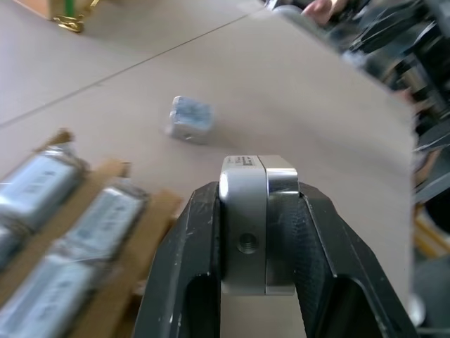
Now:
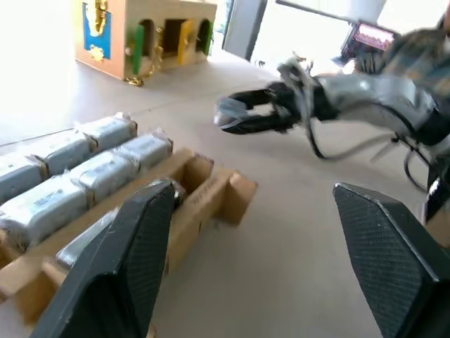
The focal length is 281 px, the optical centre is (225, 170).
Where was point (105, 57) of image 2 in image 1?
out of view
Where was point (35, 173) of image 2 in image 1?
out of view
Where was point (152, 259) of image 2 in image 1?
on the gripper
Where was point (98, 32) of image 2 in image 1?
out of view
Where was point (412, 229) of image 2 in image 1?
on the gripper
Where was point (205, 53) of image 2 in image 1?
out of view
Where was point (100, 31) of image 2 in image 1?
out of view
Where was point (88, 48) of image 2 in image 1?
out of view
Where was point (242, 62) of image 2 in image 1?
out of view
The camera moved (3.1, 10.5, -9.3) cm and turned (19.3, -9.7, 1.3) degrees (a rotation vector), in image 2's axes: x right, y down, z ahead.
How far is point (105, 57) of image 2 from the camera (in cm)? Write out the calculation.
Match in image 1: out of view, so can't triangulate
Estimated depth ≈ 46.2 cm
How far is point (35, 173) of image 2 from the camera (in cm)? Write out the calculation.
Match in image 1: out of view, so can't triangulate
Estimated depth ≈ 19.1 cm
